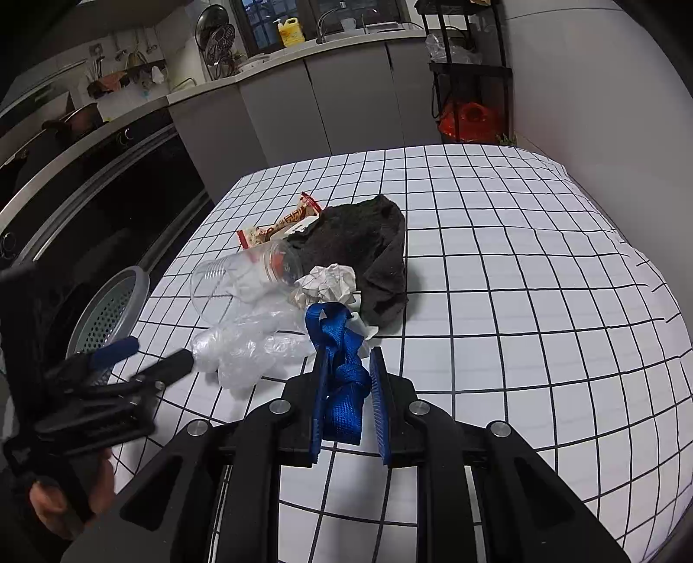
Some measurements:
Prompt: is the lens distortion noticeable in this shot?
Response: Yes, lines curve near the edges

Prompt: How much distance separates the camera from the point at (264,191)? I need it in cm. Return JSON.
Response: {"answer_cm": 48.9}

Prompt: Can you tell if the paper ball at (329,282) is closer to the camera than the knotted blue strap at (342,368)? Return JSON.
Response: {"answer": false}

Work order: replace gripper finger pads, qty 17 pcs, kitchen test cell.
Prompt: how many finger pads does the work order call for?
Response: 17 pcs

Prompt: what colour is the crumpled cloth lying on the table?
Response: The cloth is dark, close to black.

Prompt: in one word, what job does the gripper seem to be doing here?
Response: Sorting

